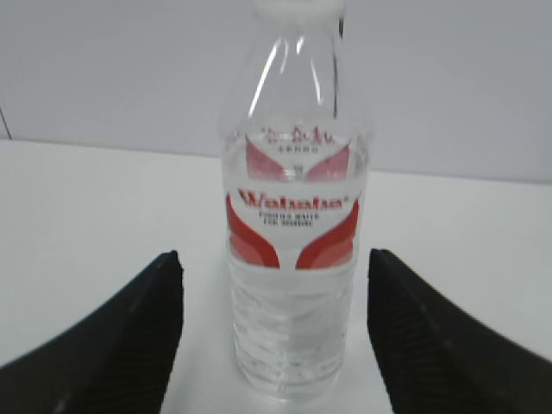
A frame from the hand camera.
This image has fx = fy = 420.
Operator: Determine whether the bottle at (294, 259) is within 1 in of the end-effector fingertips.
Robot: No
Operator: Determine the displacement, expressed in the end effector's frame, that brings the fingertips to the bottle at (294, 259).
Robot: Right 0.4 in / down 1.0 in / forward 1.9 in
